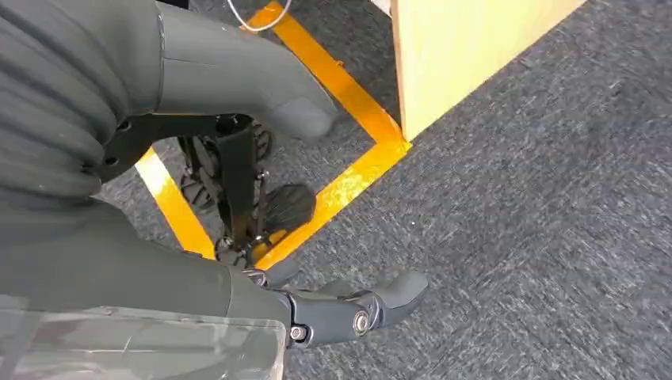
Of the spot at pixel [640, 326] and the spot at pixel [213, 136], the camera is farther from the spot at pixel [640, 326].
Measured from the camera, the spot at pixel [292, 23] is 90.8 cm away.
The scene depth at the spot at pixel [512, 85] is 73.6 cm.
The camera is separated from the spot at pixel [555, 323] by 58.9 cm.
The distance from the spot at pixel [555, 323] to the spot at pixel [512, 85] is 48.2 cm.
The depth of the spot at pixel [379, 207] is 70.9 cm.
distance from the spot at pixel [510, 27] to the spot at pixel [640, 326] is roughly 56.7 cm
